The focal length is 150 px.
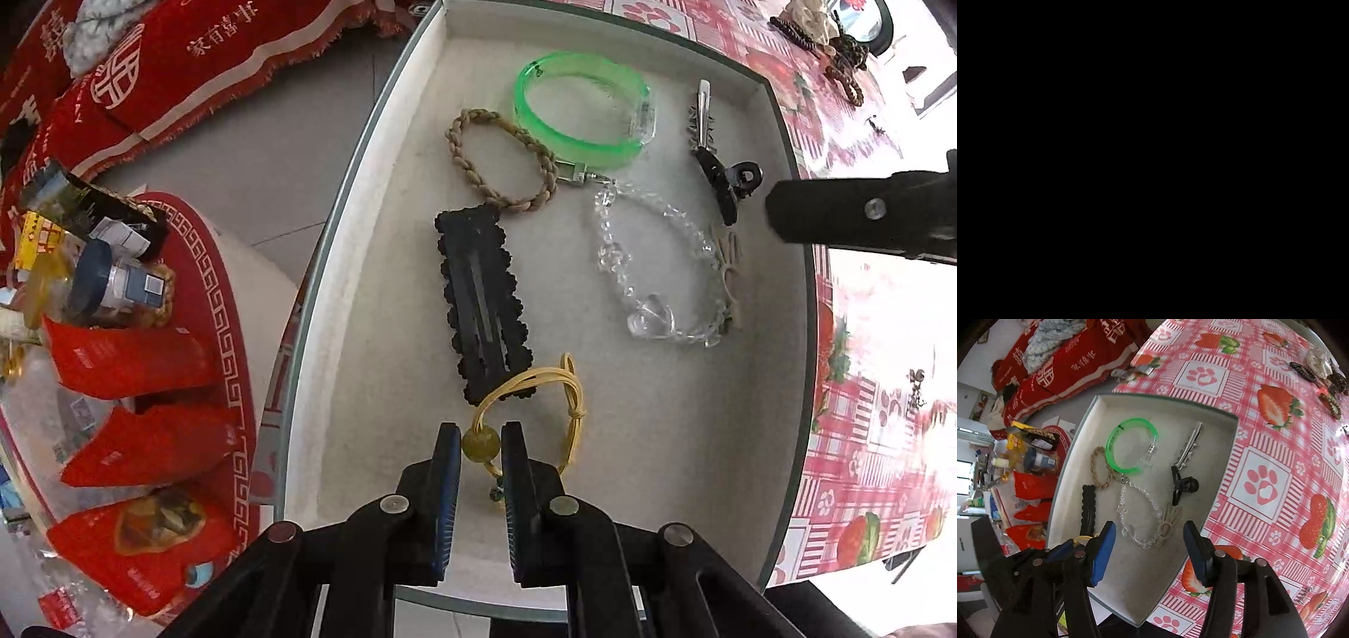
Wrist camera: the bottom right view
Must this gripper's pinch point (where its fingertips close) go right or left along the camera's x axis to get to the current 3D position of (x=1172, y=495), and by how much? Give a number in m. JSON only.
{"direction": "right", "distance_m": 0.025}

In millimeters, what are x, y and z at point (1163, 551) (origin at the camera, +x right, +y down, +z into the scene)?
(18, 79, 170)

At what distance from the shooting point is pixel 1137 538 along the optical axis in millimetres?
183

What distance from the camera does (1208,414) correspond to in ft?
0.479

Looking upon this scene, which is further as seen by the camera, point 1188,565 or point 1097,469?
point 1097,469

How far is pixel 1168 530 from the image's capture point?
0.556 feet

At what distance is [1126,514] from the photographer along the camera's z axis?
0.626 ft

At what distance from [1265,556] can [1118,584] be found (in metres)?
0.206

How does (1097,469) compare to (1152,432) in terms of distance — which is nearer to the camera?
(1152,432)

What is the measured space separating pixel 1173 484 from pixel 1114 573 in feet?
0.498

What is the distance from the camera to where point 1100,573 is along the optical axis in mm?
76

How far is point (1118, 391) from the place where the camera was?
22.8 cm

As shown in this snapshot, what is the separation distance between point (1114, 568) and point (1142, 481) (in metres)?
0.131

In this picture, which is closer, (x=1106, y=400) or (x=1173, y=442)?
(x=1173, y=442)

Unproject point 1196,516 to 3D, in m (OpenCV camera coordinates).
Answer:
(0.054, 0.033, 0.160)

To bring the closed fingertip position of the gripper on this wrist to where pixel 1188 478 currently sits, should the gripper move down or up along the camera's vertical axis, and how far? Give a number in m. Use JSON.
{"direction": "up", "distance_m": 0.045}

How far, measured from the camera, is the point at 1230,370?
0.511ft

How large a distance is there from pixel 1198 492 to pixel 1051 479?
0.532 meters

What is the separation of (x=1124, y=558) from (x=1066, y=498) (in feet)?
0.454

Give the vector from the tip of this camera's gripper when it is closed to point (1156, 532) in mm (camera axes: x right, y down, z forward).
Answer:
(7, 18, 46)

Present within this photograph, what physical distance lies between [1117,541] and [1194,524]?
0.412 feet

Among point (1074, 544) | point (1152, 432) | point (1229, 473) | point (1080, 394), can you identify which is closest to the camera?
point (1229, 473)

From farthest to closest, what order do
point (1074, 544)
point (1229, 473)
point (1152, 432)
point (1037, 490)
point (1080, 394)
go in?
1. point (1080, 394)
2. point (1037, 490)
3. point (1074, 544)
4. point (1152, 432)
5. point (1229, 473)

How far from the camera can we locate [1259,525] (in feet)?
0.446

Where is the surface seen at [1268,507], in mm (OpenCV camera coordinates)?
(139, 25, 133)

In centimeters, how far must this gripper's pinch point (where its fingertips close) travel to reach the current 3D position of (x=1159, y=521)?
4.7

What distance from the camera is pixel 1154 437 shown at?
17.5 centimetres
